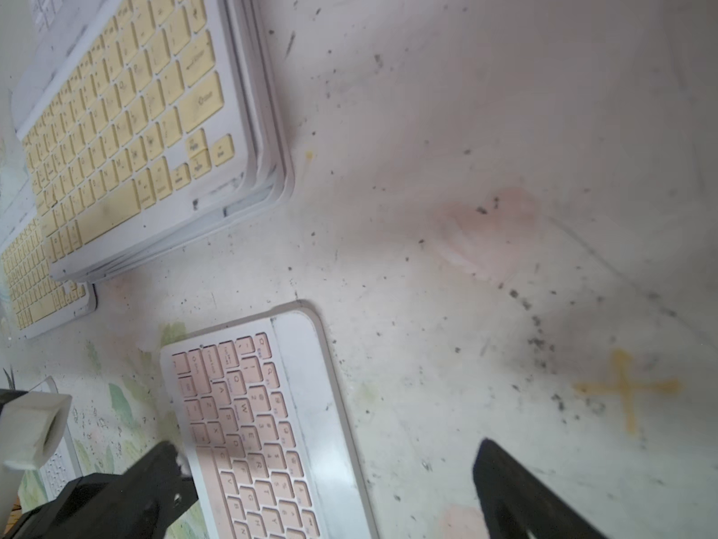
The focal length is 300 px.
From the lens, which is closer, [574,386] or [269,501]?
[574,386]

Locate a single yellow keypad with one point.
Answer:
[36,288]

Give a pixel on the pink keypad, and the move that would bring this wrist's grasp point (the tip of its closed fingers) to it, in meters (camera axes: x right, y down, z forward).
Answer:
(265, 420), offset (-0.050, 0.036, 0.091)

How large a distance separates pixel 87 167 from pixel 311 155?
0.563 ft

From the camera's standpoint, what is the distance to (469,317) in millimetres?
129

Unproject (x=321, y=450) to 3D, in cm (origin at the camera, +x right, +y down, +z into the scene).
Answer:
(-2.2, 9.6, 16.6)

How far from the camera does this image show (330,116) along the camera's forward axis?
145mm

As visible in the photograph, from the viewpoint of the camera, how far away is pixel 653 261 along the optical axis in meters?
0.105

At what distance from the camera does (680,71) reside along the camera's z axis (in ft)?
0.327

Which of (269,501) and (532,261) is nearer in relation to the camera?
(532,261)

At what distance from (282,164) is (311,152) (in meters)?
0.016

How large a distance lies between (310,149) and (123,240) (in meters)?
0.143

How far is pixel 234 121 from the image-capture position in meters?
0.138

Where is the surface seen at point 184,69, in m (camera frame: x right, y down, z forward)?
(-0.090, -0.095, 0.148)

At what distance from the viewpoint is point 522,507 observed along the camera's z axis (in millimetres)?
73

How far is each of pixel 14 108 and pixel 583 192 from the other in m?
0.397

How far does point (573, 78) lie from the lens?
0.109 m

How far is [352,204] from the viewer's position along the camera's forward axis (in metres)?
0.145

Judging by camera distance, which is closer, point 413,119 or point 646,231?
point 646,231
